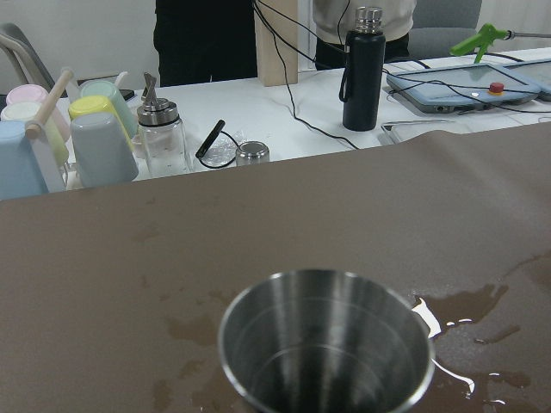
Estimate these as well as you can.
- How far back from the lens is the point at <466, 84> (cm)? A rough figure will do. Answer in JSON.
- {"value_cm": 95}
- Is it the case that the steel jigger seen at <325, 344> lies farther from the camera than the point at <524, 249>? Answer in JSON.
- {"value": false}
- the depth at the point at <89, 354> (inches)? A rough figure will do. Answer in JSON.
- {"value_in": 11}
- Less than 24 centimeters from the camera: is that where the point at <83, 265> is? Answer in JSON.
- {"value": false}
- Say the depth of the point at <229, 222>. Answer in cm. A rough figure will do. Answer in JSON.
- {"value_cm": 41}
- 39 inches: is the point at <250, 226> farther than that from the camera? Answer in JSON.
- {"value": false}
